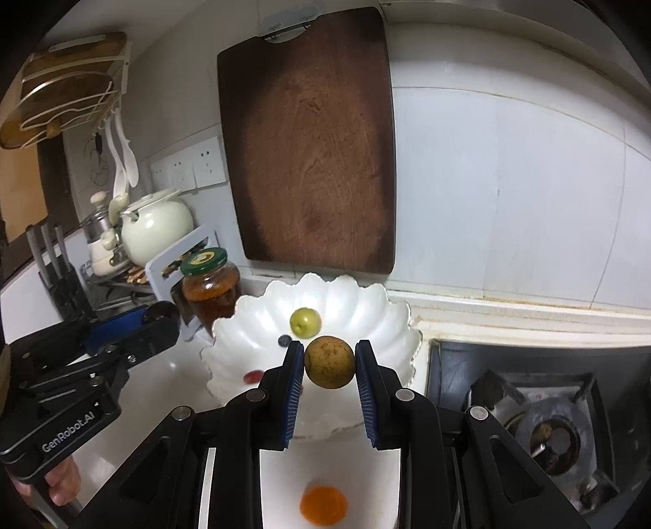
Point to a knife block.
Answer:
(61,281)

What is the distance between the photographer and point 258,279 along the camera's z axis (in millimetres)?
496

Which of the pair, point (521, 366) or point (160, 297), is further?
point (160, 297)

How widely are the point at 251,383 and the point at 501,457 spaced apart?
313 mm

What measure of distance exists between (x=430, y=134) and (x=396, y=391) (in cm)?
31.3

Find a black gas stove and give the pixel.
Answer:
(541,415)

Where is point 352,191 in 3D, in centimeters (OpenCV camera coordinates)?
(3.1, -11.7, 31.7)

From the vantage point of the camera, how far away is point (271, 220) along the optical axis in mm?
387

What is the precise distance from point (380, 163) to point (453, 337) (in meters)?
0.279

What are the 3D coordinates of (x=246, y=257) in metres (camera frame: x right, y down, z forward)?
(-0.151, -0.042, 0.448)

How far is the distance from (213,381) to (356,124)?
1.172 feet

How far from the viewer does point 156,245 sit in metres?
0.373

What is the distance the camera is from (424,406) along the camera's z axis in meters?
0.069

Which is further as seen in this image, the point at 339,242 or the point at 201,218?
the point at 201,218

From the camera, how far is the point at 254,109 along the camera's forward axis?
0.295 meters

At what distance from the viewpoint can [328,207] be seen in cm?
34.2

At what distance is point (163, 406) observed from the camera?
0.285m

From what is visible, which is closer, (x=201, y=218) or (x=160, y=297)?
(x=160, y=297)

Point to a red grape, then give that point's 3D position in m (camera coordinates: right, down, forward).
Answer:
(253,377), at (-0.099, 0.129, 0.307)

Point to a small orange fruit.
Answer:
[324, 505]

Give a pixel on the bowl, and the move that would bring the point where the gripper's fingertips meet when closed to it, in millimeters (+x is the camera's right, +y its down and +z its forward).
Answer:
(366, 305), offset (59, 4, 263)

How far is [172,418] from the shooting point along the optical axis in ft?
0.197

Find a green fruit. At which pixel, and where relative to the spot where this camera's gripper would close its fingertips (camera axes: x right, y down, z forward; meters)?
(305, 322), offset (-0.034, 0.025, 0.235)
